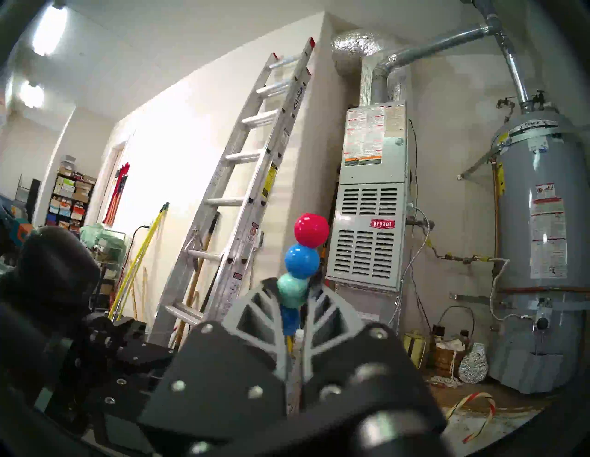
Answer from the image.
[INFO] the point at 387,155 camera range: 1.12 m
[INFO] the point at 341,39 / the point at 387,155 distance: 1.37 m
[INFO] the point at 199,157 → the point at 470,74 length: 2.55 m
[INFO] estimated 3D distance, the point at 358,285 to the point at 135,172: 2.94 m
